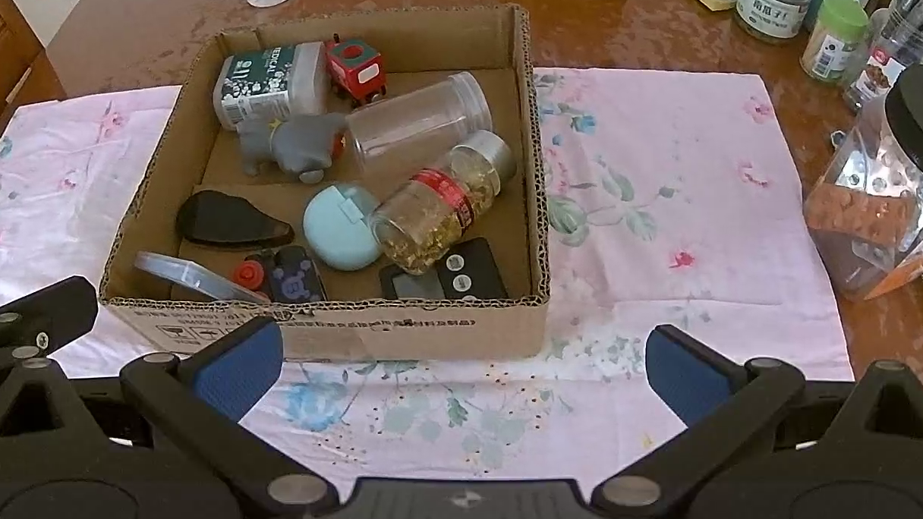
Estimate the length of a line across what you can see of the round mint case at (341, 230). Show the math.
Actual size ≈ 5.5 cm
Endpoints: (339, 184), (343, 270)
Size in the image = √((343 - 339)² + (270 - 184)²) = 86 px
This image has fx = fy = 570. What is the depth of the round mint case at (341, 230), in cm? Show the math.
Distance = focal length · actual size / size in the image = 570 · 5.5 / 86 = 36.5 cm
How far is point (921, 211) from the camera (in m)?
0.26
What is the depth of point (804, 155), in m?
0.40
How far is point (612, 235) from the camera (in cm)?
36.9
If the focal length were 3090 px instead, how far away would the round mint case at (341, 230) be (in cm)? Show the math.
Distance = focal length · actual size / size in the image = 3090 · 5.5 / 86 = 197.6 cm
